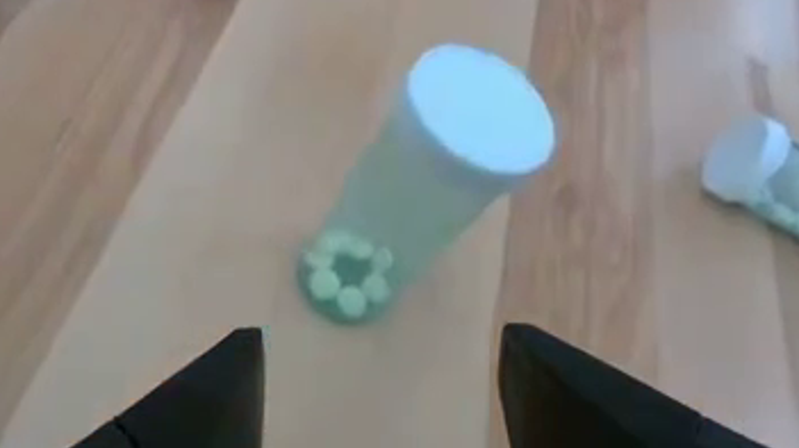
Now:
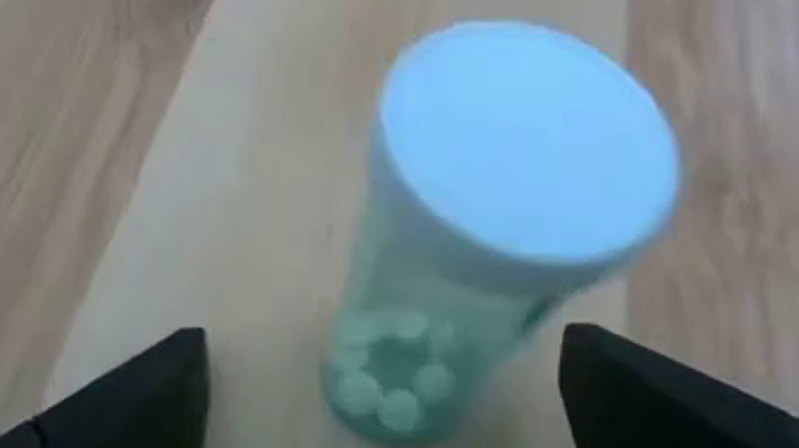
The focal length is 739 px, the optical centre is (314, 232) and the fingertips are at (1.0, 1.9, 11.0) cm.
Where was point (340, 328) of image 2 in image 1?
[317, 239]
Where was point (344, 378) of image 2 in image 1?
[315, 273]
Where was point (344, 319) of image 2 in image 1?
[321, 234]
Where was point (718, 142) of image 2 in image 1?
[575, 174]
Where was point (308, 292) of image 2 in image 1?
[295, 218]
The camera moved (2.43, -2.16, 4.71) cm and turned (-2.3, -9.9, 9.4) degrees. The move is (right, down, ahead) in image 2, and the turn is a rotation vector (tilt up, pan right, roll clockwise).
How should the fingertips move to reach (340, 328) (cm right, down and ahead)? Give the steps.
Same point in image 1: (317, 239)
Lens distortion: small
Without the rotation = (317, 239) rotated by (2.3, 9.9, -9.4) degrees = (444, 198)
Shift in y = 198 − 328 = -130 px
Pixels from centre = 198 − 232 = -34 px
Depth = (focal length × move down − pixels from centre × move ahead) ÷ shift = (739 × (-2.16) − (-34) × 4.71) ÷ (-130) = (-1596.24 − (-160.14)) ÷ (-130) = -1436.1 ÷ (-130) = 11.0 cm
Right of the camera = (x − centre x) × depth ÷ focal length = (340 − 314) × 11.0 ÷ 739 = 0.4 cm
Down from the camera = (y − centre y) × depth ÷ focal length = (328 − 232) × 11.0 ÷ 739 = 1.4 cm
From the fingertips = (right, down, depth) − fingertips = (0.4, 1.4, 11.0) − (1.0, 1.9, 11.0) = (-0.6, -0.5, 0.0) cm
If I closed now, would that point be between the fingertips? yes
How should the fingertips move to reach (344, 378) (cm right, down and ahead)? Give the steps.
Same point in image 1: (315, 273)
Lens distortion: small
Without the rotation = (315, 273) rotated by (2.3, 9.9, -9.4) degrees = (448, 232)
Shift in y = 232 − 378 = -146 px
Pixels from centre = 232 − 232 = 0 px
Depth = (focal length × move down − pixels from centre × move ahead) ÷ shift = (739 × (-2.16) − 0 × 4.71) ÷ (-146) = (-1596.24 − 0) ÷ (-146) = -1596.24 ÷ (-146) = 10.9 cm
Right of the camera = (x − centre x) × depth ÷ focal length = (344 − 314) × 10.9 ÷ 739 = 0.4 cm
Down from the camera = (y − centre y) × depth ÷ focal length = (378 − 232) × 10.9 ÷ 739 = 2.2 cm
From the fingertips = (right, down, depth) − fingertips = (0.4, 2.2, 10.9) − (1.0, 1.9, 11.0) = (-0.6, 0.3, -0.1) cm
If I closed now, would that point be between the fingertips? yes
